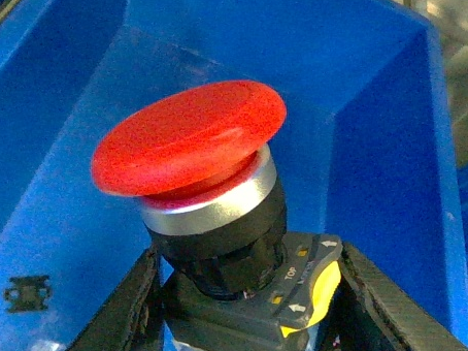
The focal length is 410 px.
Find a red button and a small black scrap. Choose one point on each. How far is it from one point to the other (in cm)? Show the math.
Red button: pixel (194, 136), depth ≈ 6.8 cm
Small black scrap: pixel (26, 291), depth ≈ 33.8 cm
Difference across the image ≈ 18.6 cm
Depth difference = 33.8 − 6.8 = 27.0 cm
Total distance = √(difference across the image² + depth difference²) = √(18.6² + 27.0²) = 32.8 cm
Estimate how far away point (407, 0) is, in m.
0.879
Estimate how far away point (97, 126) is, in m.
0.453
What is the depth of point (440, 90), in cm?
41.3
